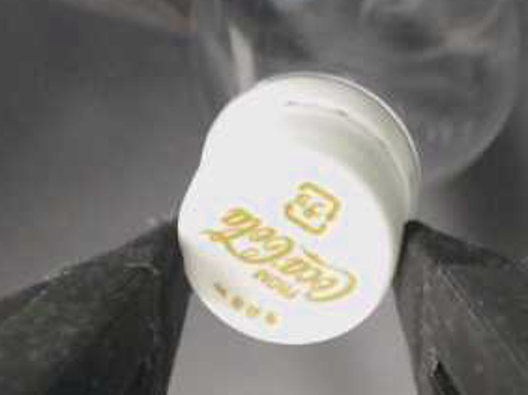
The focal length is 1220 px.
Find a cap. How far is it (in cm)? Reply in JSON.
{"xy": [294, 238], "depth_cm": 15.1}
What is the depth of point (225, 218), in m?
0.151
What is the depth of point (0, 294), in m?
0.391
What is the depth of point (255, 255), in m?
0.153
